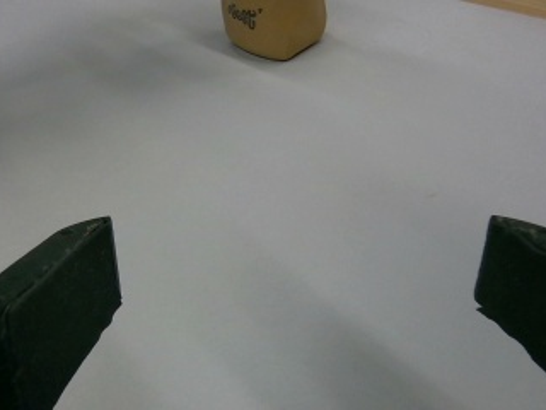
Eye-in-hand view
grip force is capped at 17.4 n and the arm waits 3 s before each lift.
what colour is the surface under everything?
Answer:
it's a pale grey or white.
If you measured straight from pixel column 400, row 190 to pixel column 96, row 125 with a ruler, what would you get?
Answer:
204 mm
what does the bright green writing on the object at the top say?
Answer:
the writing is dark, not green
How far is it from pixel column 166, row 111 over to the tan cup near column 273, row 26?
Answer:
99 mm
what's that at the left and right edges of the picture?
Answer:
the gripper's fingers
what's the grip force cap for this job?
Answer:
the grip force is capped at 17.4 n.
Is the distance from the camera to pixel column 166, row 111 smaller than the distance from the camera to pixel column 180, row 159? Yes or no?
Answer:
No
